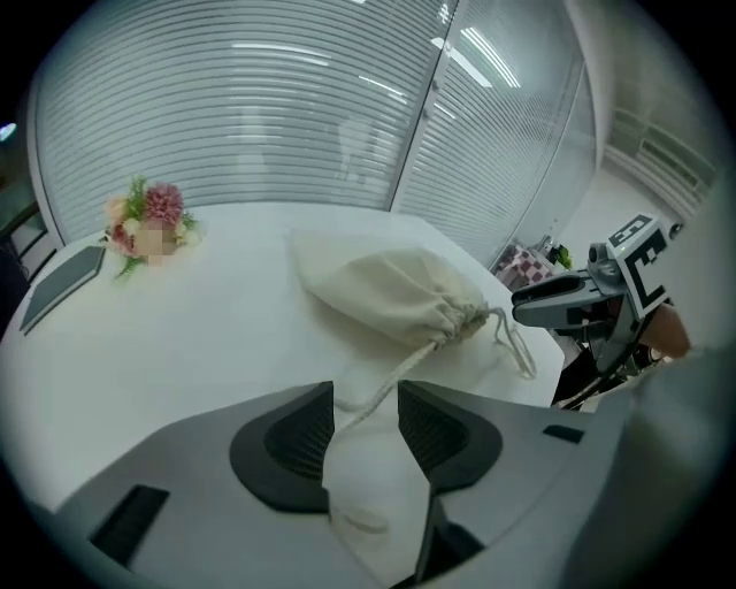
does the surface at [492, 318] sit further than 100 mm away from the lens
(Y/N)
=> Y
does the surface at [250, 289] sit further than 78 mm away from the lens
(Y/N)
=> Y
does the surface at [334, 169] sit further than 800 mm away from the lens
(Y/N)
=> N
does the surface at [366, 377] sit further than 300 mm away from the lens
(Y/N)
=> N
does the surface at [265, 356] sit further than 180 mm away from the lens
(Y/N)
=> N
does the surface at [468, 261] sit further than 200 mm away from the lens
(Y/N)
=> Y
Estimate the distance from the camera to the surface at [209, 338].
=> 121 mm
